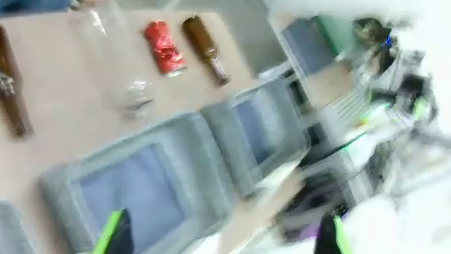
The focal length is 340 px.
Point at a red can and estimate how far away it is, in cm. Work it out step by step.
Position in the image: (164, 47)
Edge pixels: (151, 23), (176, 74)
Apparent span = sqrt((176 - 151)^2 + (74 - 23)^2) = 57 px
True span: about 13.2 cm
Depth = focal length * true span / apparent span = 340 * 13.2 / 57 = 78.7 cm
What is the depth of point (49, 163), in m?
0.502
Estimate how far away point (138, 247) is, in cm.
55.8
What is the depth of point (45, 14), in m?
0.587
